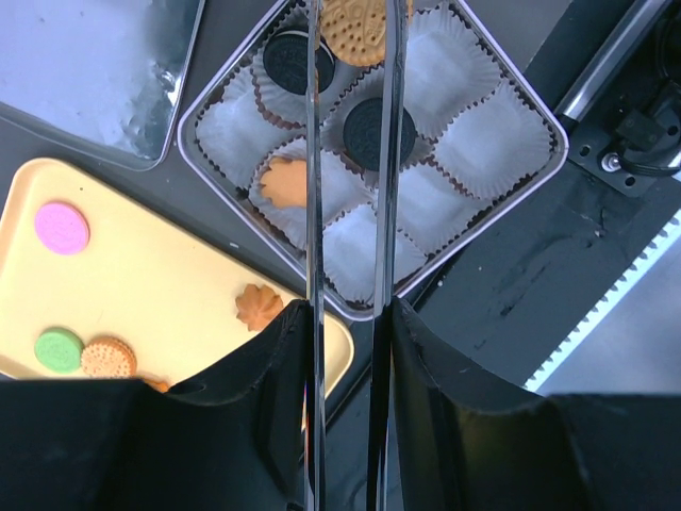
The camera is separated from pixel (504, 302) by 33.5 cm.
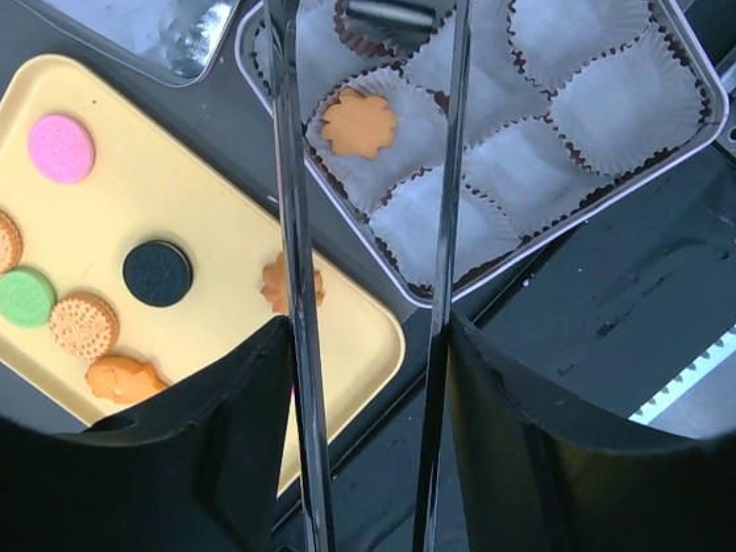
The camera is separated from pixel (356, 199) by 30.4 cm.
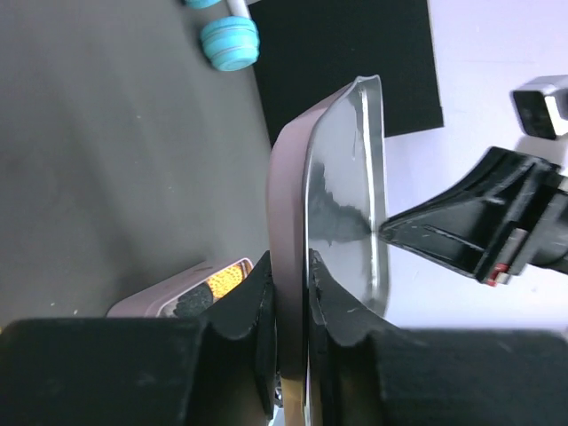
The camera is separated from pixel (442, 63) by 59.7 cm.
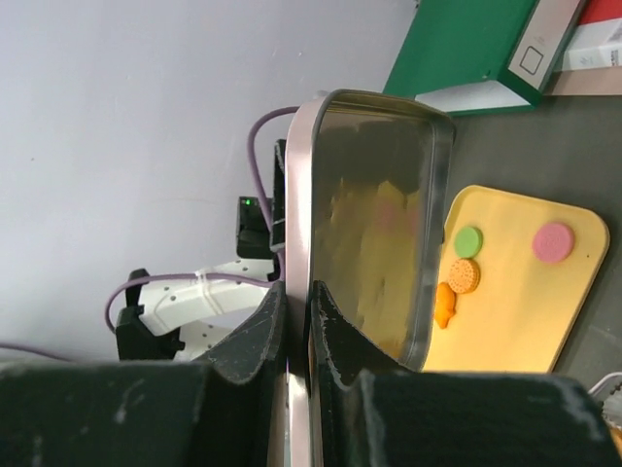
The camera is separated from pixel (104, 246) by 81.0 cm.
